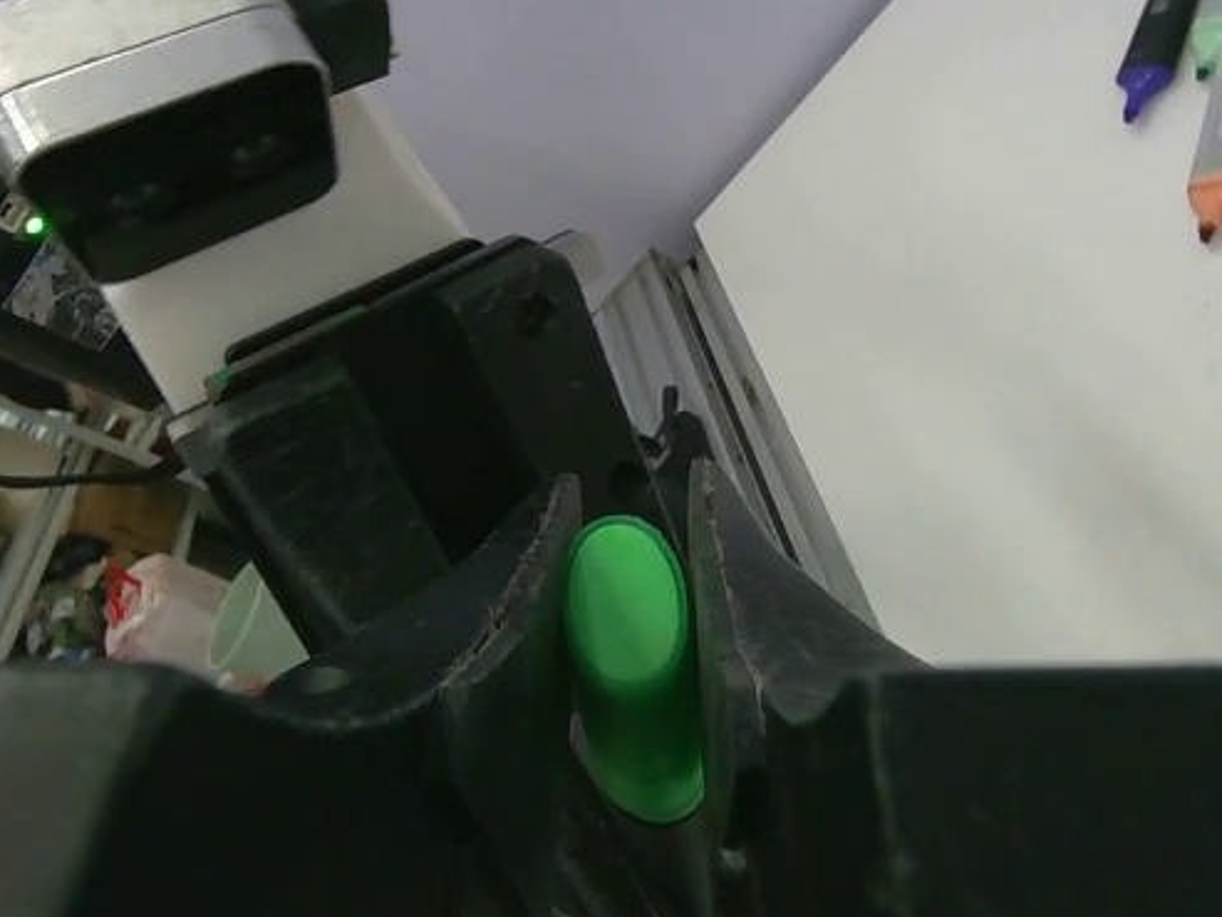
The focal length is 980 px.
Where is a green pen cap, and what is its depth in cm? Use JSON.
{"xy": [630, 625], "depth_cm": 11.6}
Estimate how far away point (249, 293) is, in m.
0.171
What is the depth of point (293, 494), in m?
0.151
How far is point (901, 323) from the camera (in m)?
0.540
